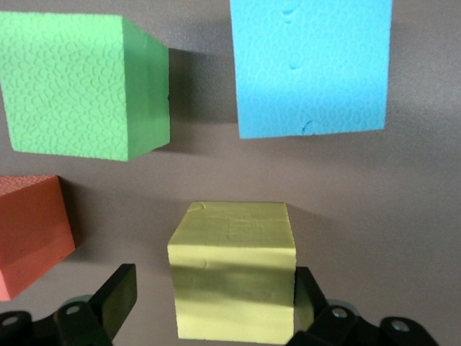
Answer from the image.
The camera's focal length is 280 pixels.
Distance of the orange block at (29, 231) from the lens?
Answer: 7.0 in or so.
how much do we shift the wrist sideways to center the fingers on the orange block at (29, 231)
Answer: 4.8 in to the left.
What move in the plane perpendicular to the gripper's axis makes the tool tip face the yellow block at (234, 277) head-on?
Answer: The move is 0.4 in to the right and 0.5 in up.
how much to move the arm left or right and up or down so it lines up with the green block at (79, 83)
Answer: Slide 2.2 in to the left and 4.2 in up.
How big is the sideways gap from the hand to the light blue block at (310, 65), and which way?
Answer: That's 1.6 in to the right.
